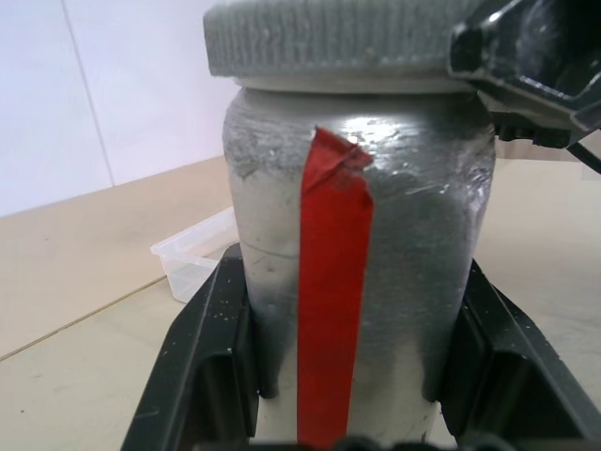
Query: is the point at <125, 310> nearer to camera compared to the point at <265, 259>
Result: no
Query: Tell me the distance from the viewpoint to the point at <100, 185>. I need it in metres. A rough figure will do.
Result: 0.61 m
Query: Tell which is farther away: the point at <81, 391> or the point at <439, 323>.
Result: the point at <81, 391>
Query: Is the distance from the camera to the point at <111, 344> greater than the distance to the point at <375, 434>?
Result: yes
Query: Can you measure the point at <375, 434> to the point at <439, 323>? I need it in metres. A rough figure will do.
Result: 0.03 m
